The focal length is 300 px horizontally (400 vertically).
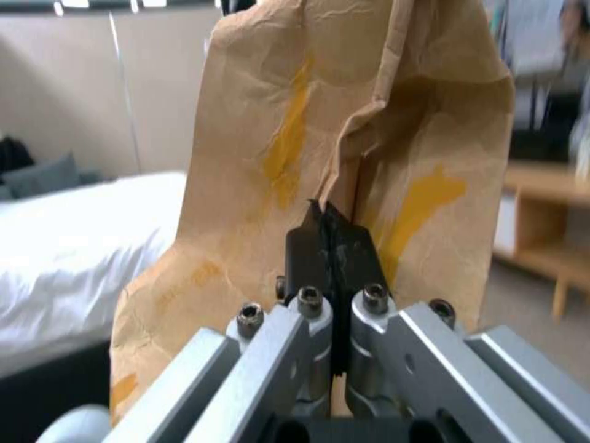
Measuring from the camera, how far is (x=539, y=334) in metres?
1.074

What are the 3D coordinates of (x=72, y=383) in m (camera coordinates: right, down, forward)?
(-0.610, 0.334, 0.803)

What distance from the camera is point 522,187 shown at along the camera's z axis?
122.7 cm

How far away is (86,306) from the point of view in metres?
0.772

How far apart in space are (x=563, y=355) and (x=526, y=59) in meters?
1.925

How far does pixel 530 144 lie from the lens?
1416 mm

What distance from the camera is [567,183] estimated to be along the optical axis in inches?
42.75

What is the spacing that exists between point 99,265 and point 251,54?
0.800m

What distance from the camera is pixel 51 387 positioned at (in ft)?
2.590

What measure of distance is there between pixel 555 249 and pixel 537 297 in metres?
0.164

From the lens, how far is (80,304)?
0.768m

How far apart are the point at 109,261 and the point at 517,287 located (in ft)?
5.207

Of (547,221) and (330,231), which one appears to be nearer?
(330,231)

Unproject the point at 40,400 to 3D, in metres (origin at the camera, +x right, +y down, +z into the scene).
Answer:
(-0.682, 0.362, 0.790)

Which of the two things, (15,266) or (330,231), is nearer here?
(330,231)

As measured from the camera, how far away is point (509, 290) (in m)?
1.317

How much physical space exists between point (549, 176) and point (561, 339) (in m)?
0.474

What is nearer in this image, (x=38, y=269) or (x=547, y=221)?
(x=38, y=269)

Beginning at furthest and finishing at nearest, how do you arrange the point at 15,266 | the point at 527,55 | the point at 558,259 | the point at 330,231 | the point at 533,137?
the point at 527,55 > the point at 533,137 > the point at 558,259 > the point at 15,266 > the point at 330,231

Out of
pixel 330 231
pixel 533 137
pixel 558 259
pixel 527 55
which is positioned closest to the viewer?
pixel 330 231

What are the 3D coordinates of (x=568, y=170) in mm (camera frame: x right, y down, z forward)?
(1083, -147, 1184)

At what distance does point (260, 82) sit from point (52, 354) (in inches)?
35.98

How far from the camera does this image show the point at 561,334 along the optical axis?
1.064 meters
